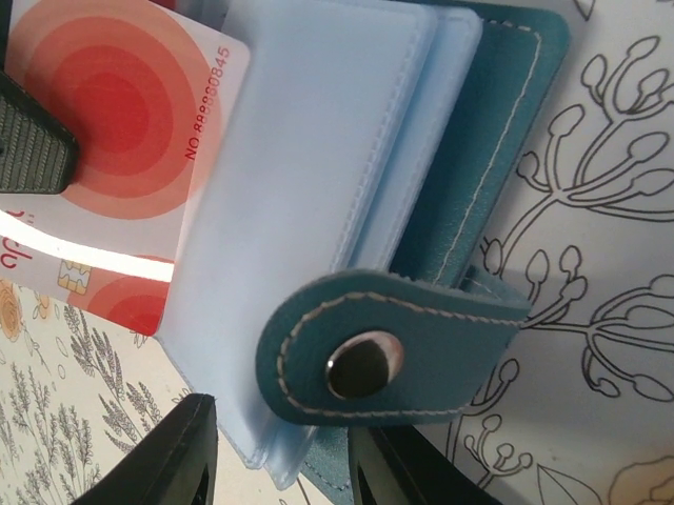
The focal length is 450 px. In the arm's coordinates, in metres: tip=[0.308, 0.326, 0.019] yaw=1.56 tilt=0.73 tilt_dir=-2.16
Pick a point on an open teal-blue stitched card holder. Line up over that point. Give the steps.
Open teal-blue stitched card holder: pixel (474, 159)
Going straight down, the gripper lands at: (289, 417)
Offset right in the image ≈ 0.034 m
Offset up in the image ≈ 0.051 m
Image right, in the arm's axes = (cos(yaw), sin(yaw)) = (cos(1.56), sin(1.56)) = (0.011, 1.000)
Image up, in the arm's axes = (-sin(yaw), cos(yaw)) = (-1.000, 0.011)
Move = offset right * image right + offset up * image up = 0.034 * (0.011, 1.000) + 0.051 * (-1.000, 0.011) = (-0.051, 0.035) m
New position = tip + move = (0.308, 0.326) + (-0.051, 0.035) = (0.257, 0.361) m
Distance to move = sqrt((-0.051)^2 + 0.035^2) = 0.062 m
Lined up before the move (within 0.02 m)? 0.062 >= 0.02, so no
